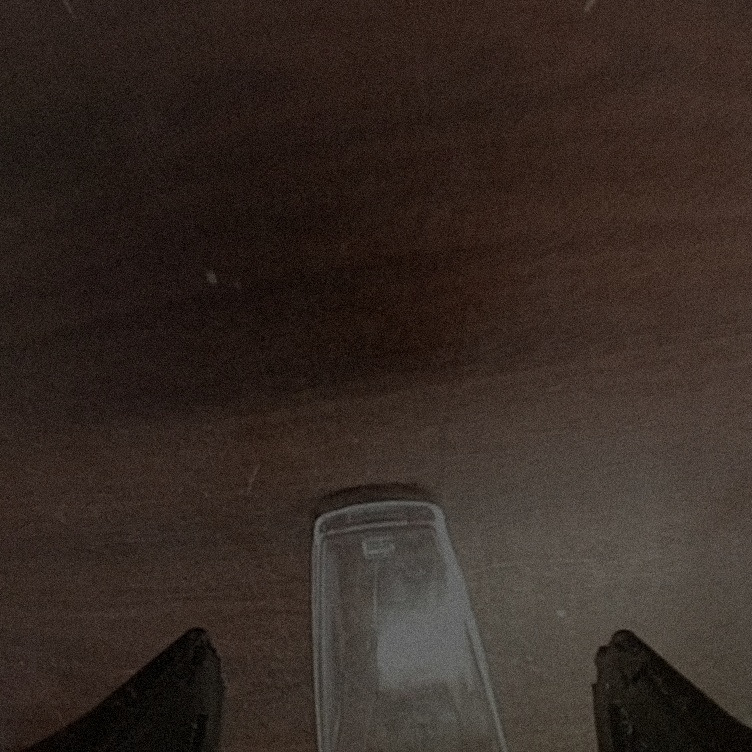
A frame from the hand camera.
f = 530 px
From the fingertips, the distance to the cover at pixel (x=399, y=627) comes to 0.07 metres.
